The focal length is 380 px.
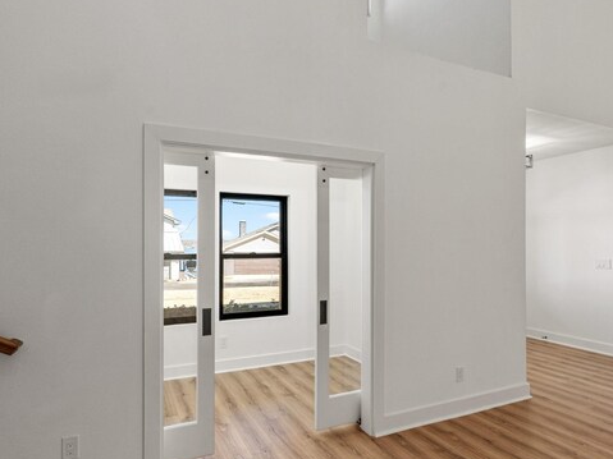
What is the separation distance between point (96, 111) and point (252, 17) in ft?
3.96

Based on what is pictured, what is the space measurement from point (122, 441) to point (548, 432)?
3.09 meters

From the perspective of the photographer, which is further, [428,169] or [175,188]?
[428,169]

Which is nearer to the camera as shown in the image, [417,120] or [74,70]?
[74,70]

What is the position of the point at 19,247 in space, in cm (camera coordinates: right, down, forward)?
(-152, 10, 194)

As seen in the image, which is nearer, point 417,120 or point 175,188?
point 175,188

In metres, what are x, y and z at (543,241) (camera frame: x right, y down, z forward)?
(3.61, 0.18, 6.05)

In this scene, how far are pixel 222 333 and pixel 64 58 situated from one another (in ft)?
10.5

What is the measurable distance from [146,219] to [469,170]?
8.91ft

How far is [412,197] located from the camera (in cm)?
316

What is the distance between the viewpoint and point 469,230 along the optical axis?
3.43 meters

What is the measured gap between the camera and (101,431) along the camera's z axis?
208 cm

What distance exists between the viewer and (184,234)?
8.32 feet

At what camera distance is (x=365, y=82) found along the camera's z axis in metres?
2.98

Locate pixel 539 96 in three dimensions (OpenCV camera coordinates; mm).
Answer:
(2261, -1296, 3879)

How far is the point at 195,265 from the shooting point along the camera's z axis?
2546 mm

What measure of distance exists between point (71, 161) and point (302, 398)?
282 cm

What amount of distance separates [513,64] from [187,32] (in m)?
3.03

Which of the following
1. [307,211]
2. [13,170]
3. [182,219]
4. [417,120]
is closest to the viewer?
[13,170]

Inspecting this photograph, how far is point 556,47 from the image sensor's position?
4022 millimetres

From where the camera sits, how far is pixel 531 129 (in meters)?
4.56

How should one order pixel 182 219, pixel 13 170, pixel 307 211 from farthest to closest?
pixel 307 211
pixel 182 219
pixel 13 170

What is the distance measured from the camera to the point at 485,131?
3553 millimetres
